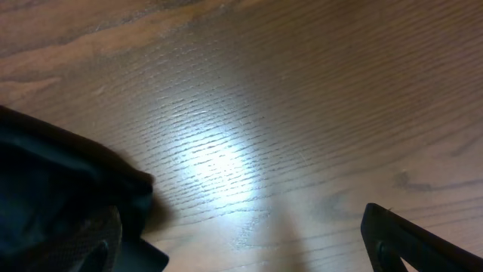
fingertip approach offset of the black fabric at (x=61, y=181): 4in
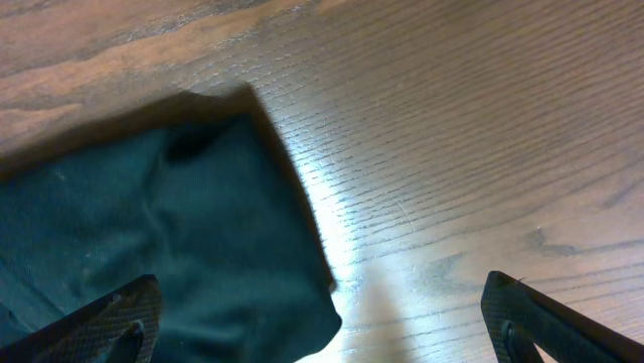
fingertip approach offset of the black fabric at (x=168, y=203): 4in
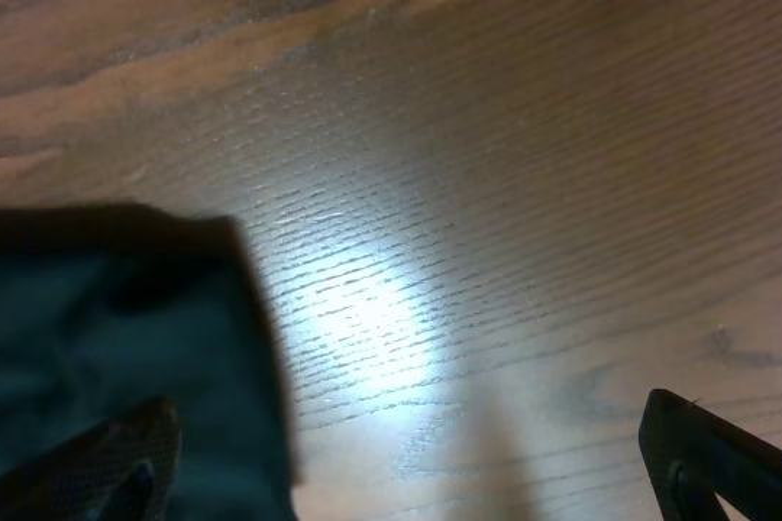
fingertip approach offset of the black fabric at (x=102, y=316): 4in
